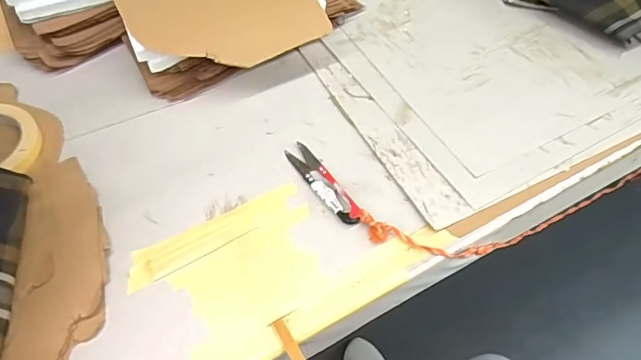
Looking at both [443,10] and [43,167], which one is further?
[443,10]

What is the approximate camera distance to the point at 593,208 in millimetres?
1286

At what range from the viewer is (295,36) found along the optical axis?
1.687 feet

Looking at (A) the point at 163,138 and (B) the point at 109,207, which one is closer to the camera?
(B) the point at 109,207

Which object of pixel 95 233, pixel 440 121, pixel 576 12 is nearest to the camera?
pixel 95 233

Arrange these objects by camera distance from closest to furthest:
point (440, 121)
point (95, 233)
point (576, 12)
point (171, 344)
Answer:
point (171, 344) → point (95, 233) → point (440, 121) → point (576, 12)

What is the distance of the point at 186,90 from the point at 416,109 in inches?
9.49

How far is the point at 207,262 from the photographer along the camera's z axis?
1.384 feet

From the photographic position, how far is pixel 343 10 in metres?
0.58

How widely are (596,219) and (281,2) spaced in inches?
42.80

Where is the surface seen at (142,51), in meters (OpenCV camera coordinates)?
(-0.177, -0.129, 0.499)

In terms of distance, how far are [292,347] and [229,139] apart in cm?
21.9

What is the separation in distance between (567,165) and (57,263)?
18.16 inches

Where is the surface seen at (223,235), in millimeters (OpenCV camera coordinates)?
(-85, 49, 437)

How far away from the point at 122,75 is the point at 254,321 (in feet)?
1.05

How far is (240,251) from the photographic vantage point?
0.43 m

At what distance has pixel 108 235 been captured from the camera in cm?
43.8

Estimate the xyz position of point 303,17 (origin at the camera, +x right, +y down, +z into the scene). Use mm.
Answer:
(-18, -170, 521)

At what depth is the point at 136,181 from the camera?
47.3 cm

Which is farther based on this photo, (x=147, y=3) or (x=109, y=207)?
(x=147, y=3)

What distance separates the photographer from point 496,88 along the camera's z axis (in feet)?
1.71

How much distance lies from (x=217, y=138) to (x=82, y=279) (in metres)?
0.18

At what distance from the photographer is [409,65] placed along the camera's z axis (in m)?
0.55
